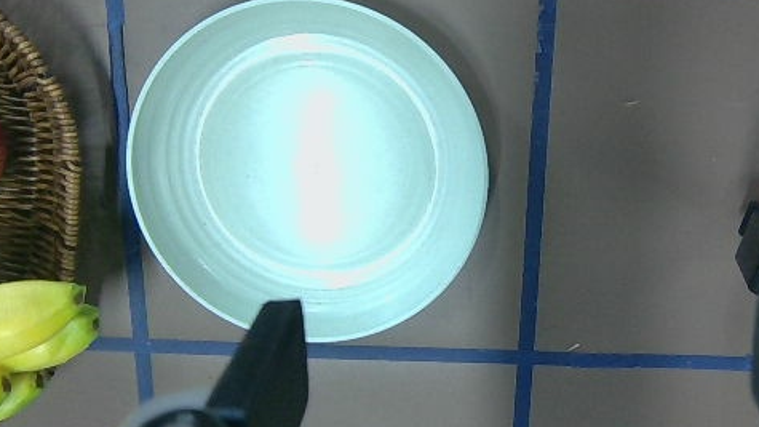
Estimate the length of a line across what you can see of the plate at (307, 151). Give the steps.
Actual size ≈ 19.7 cm
Edges: (129, 129), (484, 202)
Apparent size = √((484 - 129)² + (202 - 129)²) = 362 px
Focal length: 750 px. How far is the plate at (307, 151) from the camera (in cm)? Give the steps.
Depth = focal length × actual size / apparent size = 750 × 19.7 / 362 = 40.8 cm
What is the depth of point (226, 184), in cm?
42.7
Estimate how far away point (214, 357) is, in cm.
46.6
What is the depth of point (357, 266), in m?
0.44
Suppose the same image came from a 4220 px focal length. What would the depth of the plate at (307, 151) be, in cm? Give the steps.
Depth = focal length × actual size / apparent size = 4220 × 19.7 / 362 = 229.7 cm
